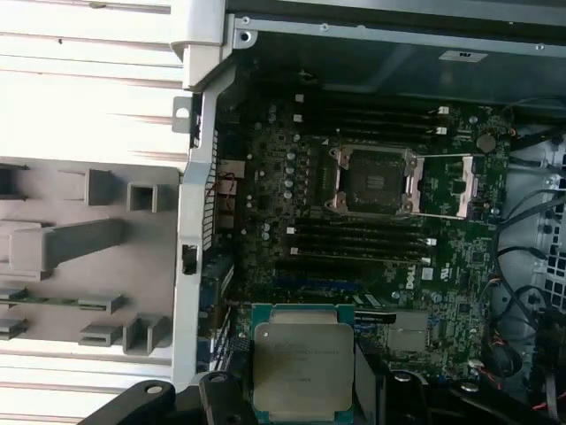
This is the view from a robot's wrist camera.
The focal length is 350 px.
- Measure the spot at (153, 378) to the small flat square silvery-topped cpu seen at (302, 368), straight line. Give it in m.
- Around 0.339 meters.
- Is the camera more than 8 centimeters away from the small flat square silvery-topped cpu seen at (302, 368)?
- yes
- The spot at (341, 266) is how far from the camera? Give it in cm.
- It's 38.4 centimeters away.
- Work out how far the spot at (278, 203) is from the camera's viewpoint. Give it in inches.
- It's roughly 14.9 inches from the lens.
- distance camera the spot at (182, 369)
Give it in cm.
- The camera is 23.5 centimeters from the spot at (182, 369).
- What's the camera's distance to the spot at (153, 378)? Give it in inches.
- 16.3 inches.
